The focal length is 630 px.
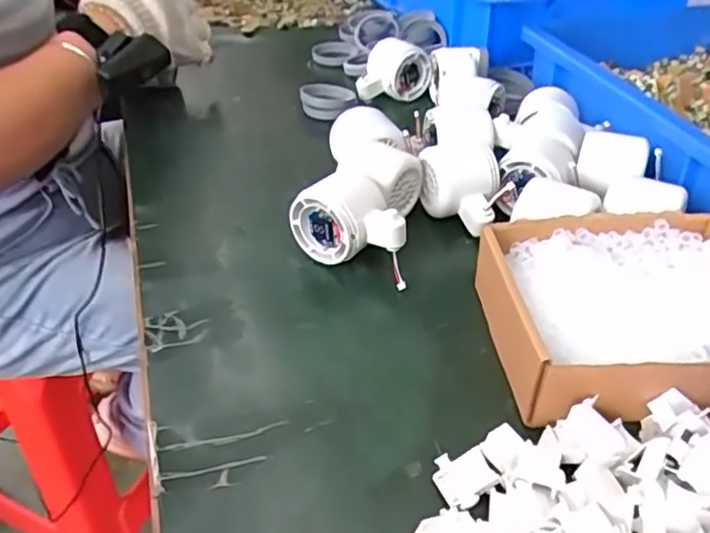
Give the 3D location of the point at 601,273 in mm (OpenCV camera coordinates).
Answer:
(159, 5, 399)

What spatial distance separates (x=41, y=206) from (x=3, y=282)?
8.9cm

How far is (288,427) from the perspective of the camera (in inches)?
13.65

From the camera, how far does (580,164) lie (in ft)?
1.66

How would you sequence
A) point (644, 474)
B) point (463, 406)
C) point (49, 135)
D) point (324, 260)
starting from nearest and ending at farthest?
point (644, 474)
point (463, 406)
point (324, 260)
point (49, 135)

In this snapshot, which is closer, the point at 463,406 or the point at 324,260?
the point at 463,406

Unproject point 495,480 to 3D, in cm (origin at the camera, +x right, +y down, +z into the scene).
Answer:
(7.1, 10.8, 31.0)

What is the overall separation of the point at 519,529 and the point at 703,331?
6.46 inches

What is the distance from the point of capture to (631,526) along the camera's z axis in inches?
11.26

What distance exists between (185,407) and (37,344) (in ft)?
1.32

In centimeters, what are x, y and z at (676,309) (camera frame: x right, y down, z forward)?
(19.4, 2.6, 37.1)

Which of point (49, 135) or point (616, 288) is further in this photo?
point (49, 135)

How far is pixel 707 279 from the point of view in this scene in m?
0.39

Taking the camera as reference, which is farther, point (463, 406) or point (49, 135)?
point (49, 135)

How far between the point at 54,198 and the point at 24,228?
51 mm

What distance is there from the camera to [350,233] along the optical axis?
0.44m

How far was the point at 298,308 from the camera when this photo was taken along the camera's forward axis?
0.43 metres

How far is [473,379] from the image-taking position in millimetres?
381

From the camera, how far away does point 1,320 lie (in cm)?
65.4

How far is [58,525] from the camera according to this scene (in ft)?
3.10

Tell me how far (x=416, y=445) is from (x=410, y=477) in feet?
0.06

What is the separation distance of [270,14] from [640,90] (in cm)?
55.6

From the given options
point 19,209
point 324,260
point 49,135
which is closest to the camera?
point 324,260
